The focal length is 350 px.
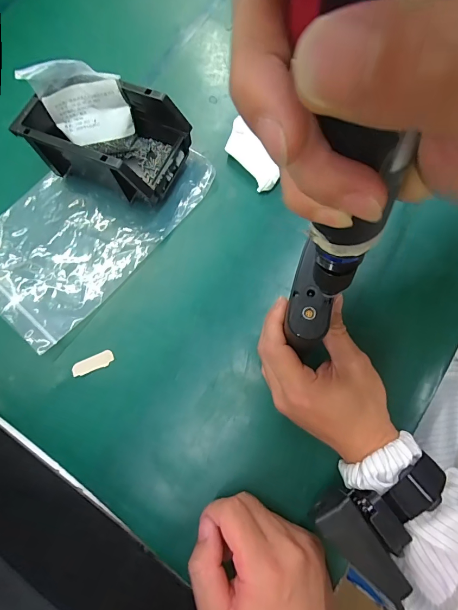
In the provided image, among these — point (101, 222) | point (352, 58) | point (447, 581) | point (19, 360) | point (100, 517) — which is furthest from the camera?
point (101, 222)

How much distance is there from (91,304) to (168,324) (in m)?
0.085

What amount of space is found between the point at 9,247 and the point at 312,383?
0.358 m

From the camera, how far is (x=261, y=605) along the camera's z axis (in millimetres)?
219

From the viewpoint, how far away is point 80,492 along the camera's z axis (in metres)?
0.311

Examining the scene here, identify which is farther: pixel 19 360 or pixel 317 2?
pixel 19 360

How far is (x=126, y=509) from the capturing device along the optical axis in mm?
302

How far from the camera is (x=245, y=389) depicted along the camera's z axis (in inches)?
12.90

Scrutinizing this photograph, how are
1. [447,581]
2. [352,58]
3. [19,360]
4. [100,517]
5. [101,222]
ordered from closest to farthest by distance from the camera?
1. [352,58]
2. [447,581]
3. [100,517]
4. [19,360]
5. [101,222]

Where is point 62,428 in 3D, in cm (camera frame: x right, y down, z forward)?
(-15.6, 11.6, 32.5)

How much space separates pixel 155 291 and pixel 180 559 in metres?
0.242

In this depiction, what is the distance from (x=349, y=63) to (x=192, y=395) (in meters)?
0.300

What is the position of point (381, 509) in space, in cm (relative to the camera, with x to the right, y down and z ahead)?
(10.2, 13.7, 23.1)

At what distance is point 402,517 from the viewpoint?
0.236m

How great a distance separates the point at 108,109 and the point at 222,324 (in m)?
0.272

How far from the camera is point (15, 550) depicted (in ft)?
0.683

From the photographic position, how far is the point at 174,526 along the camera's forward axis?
11.65 inches

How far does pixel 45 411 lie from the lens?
33.1 cm

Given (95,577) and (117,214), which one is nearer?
(95,577)

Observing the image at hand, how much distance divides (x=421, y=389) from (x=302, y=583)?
0.185m

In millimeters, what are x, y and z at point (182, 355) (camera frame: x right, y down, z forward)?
(-46, 50, 345)

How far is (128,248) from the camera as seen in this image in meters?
0.385

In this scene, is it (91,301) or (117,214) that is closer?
(91,301)
